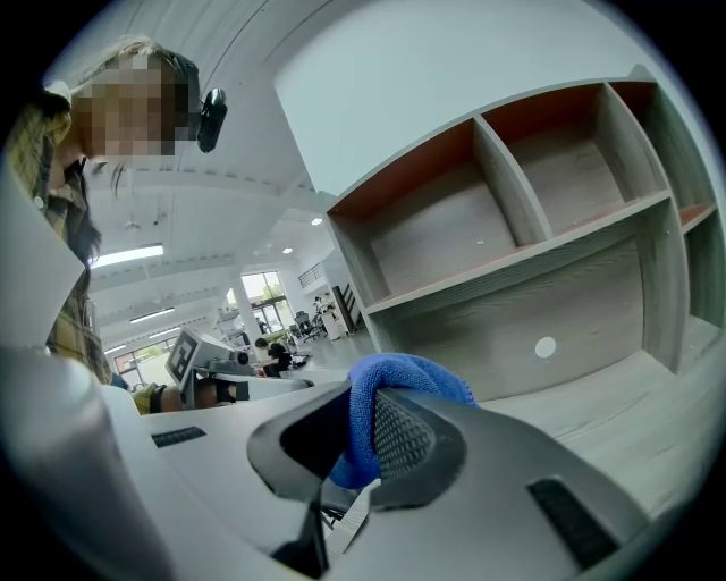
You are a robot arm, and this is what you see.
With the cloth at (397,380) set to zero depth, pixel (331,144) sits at thirty-three centimetres.
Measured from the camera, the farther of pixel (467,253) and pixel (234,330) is pixel (234,330).
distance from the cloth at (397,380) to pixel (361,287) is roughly twenty-four centimetres
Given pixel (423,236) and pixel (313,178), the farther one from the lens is pixel (313,178).
